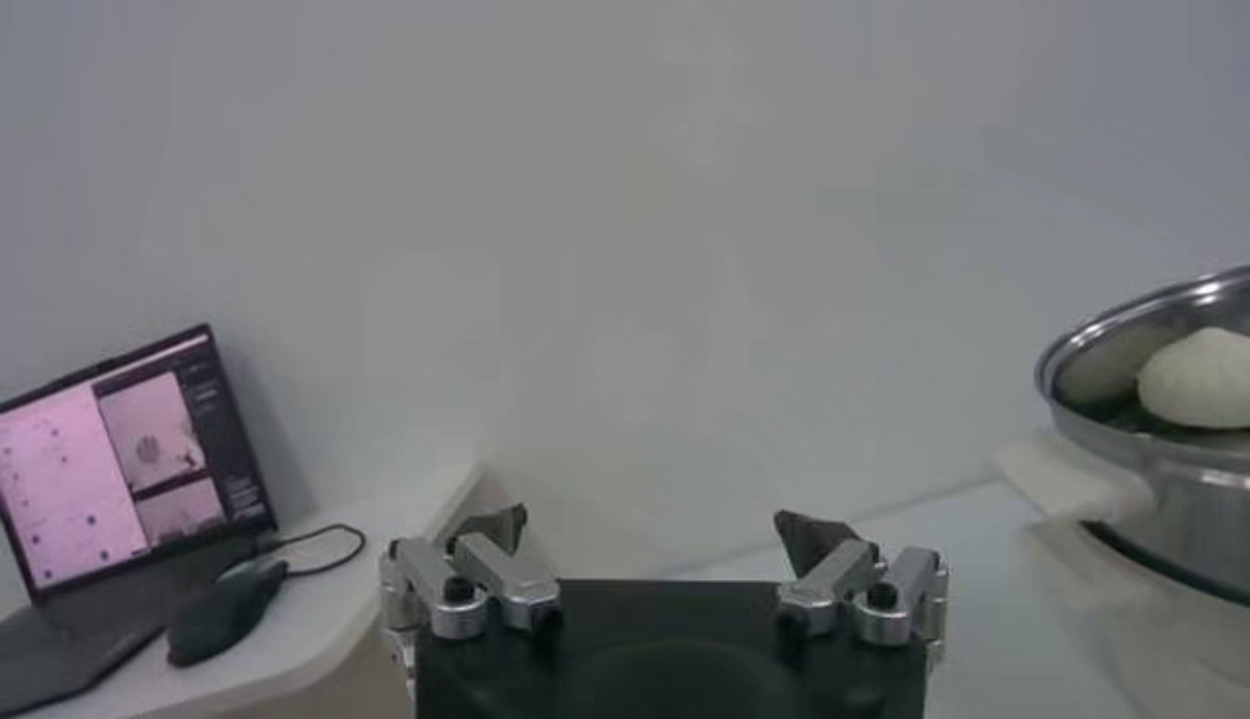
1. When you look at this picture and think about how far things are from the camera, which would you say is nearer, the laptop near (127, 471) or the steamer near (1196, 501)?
the steamer
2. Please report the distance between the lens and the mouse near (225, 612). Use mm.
about 498 mm
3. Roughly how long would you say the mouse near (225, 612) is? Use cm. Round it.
about 12 cm
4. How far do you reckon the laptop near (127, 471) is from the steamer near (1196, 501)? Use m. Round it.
about 0.97 m
